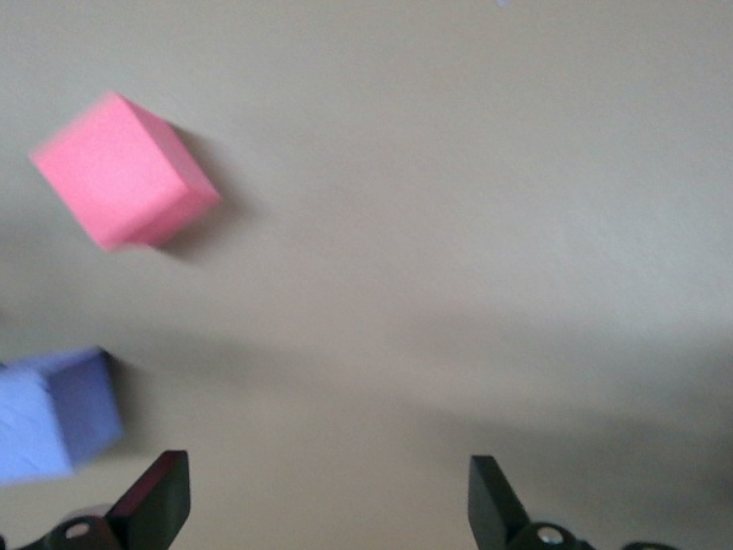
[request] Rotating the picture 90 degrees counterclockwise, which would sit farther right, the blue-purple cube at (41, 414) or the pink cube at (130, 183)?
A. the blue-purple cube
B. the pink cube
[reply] A
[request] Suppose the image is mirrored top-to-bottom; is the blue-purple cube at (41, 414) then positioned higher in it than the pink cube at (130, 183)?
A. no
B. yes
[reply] B
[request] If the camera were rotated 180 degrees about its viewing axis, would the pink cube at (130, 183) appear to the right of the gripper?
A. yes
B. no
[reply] A
